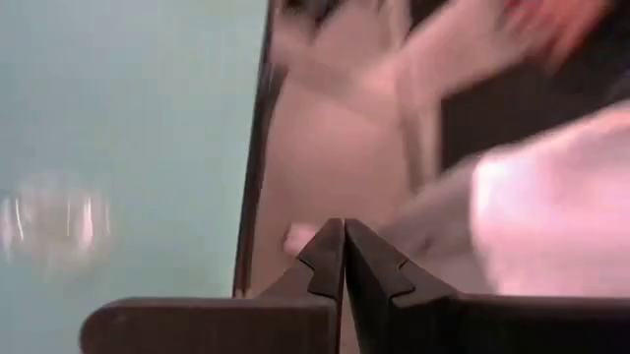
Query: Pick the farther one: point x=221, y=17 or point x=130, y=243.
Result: point x=221, y=17
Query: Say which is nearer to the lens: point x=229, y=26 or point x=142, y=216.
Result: point x=142, y=216
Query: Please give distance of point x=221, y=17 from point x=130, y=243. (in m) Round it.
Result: around 0.35 m
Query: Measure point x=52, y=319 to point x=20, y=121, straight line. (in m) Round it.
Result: around 0.19 m
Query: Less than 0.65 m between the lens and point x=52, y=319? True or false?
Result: true
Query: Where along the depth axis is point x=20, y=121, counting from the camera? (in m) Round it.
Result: around 0.30 m
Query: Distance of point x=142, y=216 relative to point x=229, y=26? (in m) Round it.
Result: around 0.31 m
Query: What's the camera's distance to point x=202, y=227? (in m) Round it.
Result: around 0.37 m
